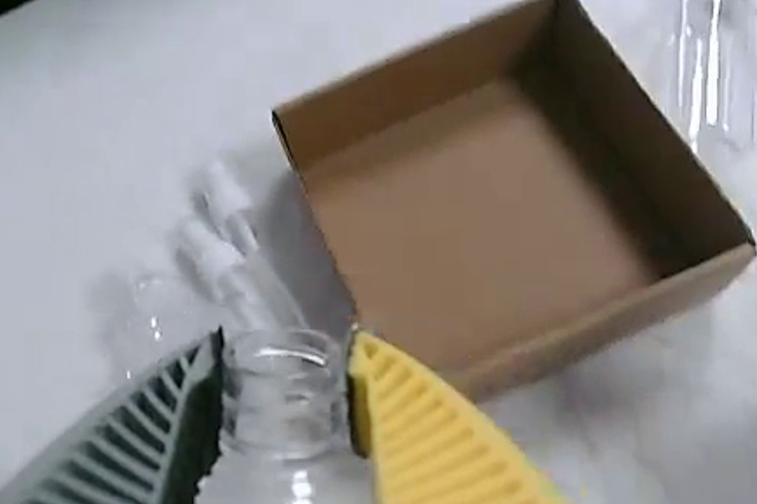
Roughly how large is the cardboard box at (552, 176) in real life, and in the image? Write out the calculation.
Real size ≈ 15.8 cm
Edges: (340, 272), (669, 124)
Size in pixels = √((669 - 340)² + (272 - 124)²) = 361 px
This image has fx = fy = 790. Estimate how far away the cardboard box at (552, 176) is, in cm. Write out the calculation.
Depth = focal length · real size / size in pixels = 790 · 15.8 / 361 = 34.6 cm
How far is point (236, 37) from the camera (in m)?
0.440
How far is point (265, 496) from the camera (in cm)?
34.7
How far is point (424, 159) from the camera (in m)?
0.393
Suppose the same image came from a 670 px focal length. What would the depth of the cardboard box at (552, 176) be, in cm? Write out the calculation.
Depth = focal length · real size / size in pixels = 670 · 15.8 / 361 = 29.3 cm
